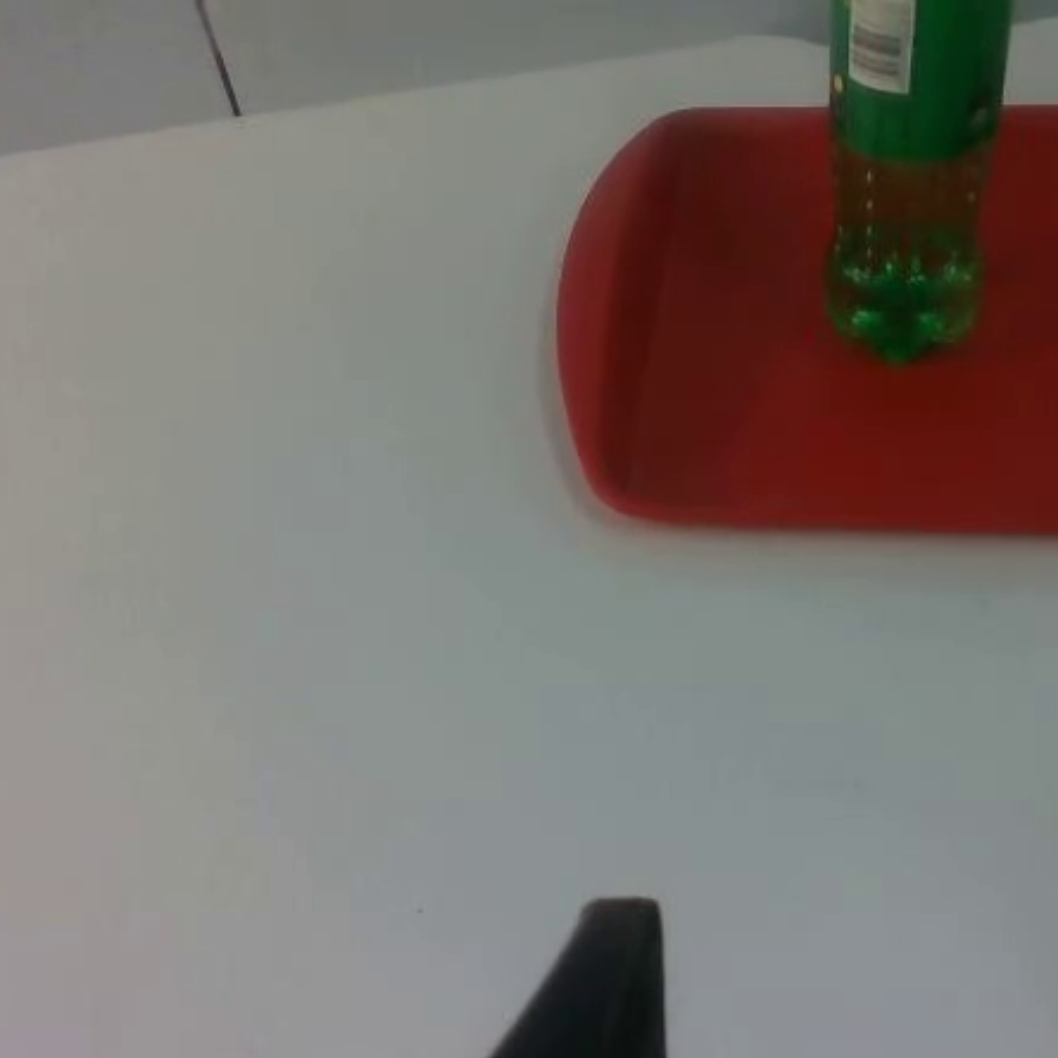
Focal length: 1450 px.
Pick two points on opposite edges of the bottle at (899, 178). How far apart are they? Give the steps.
True size ≈ 5.4 cm
Endpoints: (836, 177), (985, 181)
Size in pixels = sqrt((985 - 836)^2 + (181 - 177)^2) = 149 px
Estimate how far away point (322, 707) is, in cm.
48.5
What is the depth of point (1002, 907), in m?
0.428
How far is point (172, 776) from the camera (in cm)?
47.0
